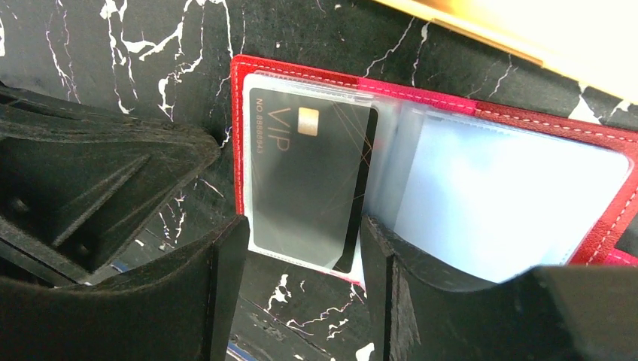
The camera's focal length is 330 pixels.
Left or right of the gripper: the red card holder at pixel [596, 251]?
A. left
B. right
B. right
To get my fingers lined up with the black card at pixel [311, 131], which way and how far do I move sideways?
0.2 inches right
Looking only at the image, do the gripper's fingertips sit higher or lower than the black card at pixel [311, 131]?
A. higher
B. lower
B. lower
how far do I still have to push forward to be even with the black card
0.8 inches
